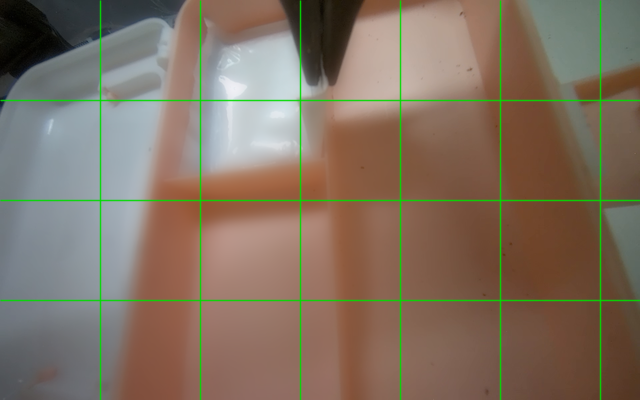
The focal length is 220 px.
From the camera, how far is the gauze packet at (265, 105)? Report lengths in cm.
12.2
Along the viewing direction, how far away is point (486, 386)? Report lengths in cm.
7.5
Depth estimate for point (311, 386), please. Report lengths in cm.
8.4
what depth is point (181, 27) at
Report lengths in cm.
11.9
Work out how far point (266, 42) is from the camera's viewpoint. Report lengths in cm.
13.4
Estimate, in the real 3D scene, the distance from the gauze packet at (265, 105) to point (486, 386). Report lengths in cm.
14.6
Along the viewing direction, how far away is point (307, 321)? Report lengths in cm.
9.1
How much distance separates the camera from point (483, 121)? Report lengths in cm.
10.0
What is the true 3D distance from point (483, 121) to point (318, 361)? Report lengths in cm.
11.8
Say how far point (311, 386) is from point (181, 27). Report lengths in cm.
17.2
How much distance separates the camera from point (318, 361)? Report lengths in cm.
8.6
